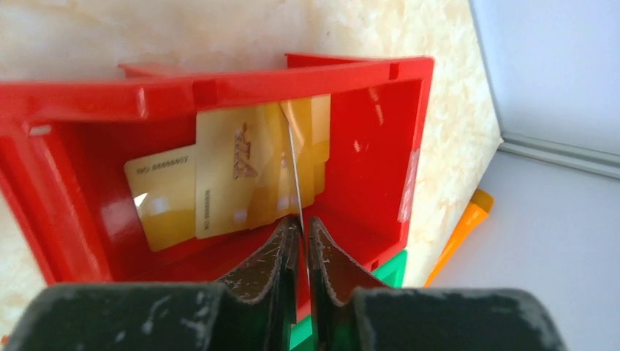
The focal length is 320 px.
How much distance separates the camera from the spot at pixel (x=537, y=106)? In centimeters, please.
Maybe 43.0 centimeters.
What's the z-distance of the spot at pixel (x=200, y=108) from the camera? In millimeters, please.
Looks like 91 millimeters.
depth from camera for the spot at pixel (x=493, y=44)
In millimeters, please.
Looks like 369 millimeters.
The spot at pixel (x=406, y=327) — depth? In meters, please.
It's 0.031 meters away.
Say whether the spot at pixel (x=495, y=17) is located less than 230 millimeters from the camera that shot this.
no
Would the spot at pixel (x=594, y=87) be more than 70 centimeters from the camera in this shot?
no
